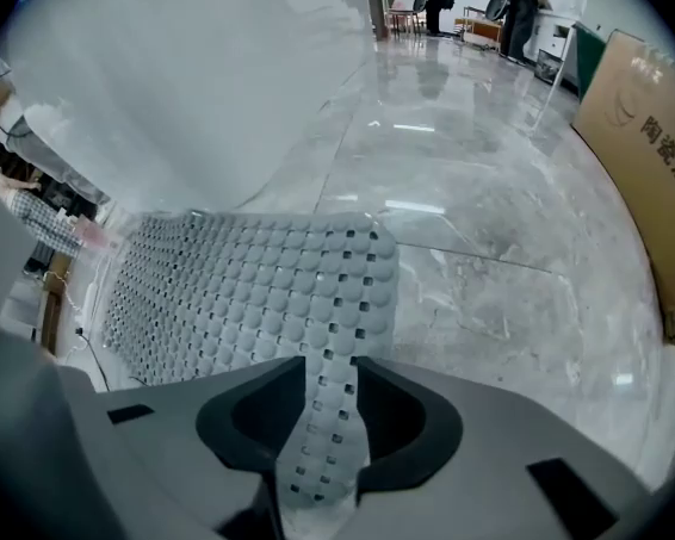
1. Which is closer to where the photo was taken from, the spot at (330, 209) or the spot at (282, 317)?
the spot at (282, 317)
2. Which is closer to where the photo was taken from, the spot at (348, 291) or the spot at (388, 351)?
the spot at (388, 351)
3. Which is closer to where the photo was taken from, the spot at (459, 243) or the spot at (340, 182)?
the spot at (459, 243)
